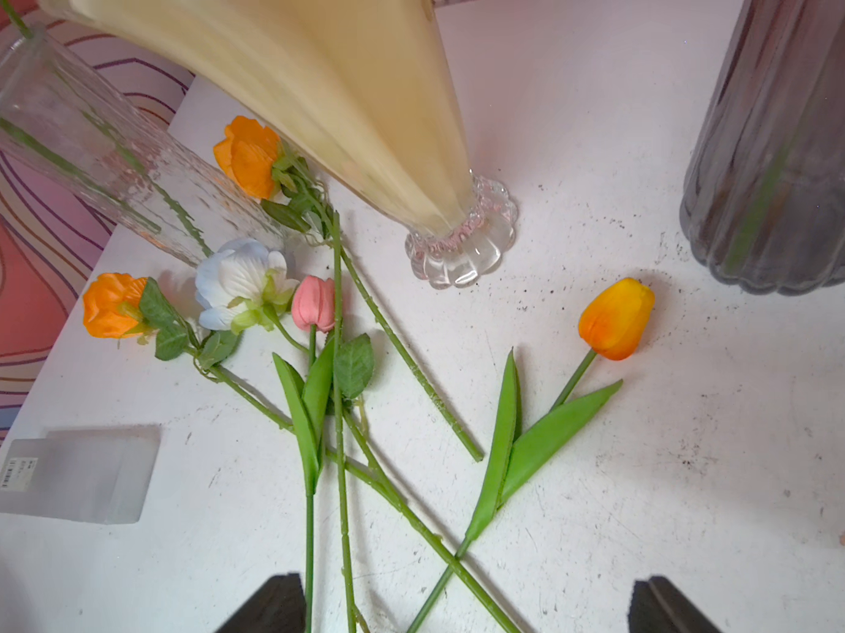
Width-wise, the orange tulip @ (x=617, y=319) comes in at 3 centimeters.
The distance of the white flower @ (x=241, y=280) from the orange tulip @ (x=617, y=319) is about 29 centimeters.
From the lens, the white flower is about 34 centimeters away.
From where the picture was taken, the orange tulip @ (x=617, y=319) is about 23 centimeters away.
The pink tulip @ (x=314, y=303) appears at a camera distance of 33 centimeters.
